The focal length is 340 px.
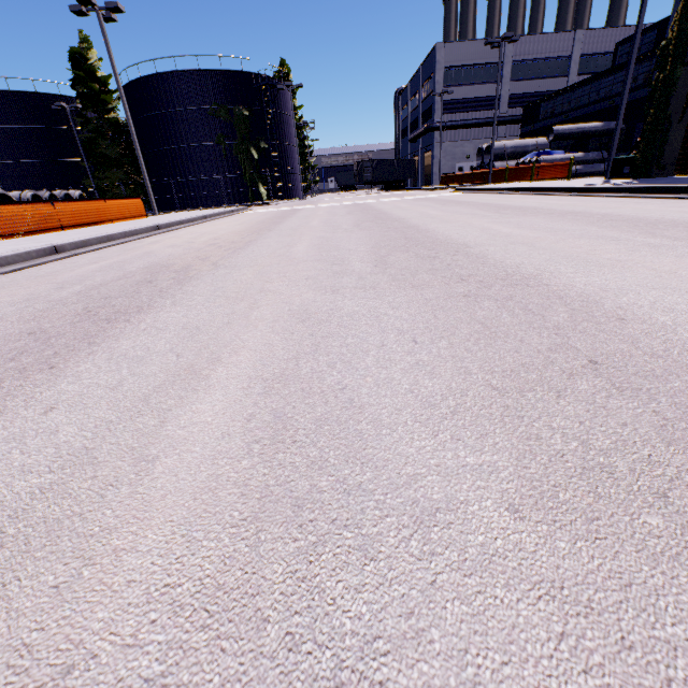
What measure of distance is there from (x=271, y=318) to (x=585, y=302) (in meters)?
2.41

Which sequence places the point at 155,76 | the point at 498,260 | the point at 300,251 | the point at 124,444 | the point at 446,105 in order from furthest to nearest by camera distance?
the point at 446,105
the point at 155,76
the point at 300,251
the point at 498,260
the point at 124,444

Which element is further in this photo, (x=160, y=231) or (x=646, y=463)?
(x=160, y=231)

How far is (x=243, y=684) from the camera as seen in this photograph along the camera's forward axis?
717mm

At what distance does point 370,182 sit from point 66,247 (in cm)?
4160

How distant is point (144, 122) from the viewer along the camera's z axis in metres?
35.7

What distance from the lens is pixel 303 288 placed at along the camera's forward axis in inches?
142

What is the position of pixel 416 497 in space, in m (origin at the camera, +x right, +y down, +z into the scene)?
(0.23, 0.49, 1.11)

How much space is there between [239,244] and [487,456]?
284 inches

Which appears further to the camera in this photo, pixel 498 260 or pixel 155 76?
pixel 155 76

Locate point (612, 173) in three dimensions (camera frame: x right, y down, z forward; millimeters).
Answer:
(12828, -8149, 16453)

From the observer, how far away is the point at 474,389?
5.38ft

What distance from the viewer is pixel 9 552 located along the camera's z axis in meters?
1.04

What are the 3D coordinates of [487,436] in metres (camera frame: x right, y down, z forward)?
(0.56, 0.36, 1.34)

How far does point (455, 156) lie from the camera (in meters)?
44.5

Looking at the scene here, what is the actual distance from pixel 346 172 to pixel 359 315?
66753 mm

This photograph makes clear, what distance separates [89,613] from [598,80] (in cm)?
4225

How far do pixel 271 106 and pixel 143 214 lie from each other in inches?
1009

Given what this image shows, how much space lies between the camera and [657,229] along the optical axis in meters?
5.07

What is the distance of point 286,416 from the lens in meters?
1.56

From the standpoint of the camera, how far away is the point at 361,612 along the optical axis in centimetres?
82

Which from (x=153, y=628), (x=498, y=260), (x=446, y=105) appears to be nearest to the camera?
(x=153, y=628)

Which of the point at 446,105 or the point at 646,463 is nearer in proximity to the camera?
the point at 646,463
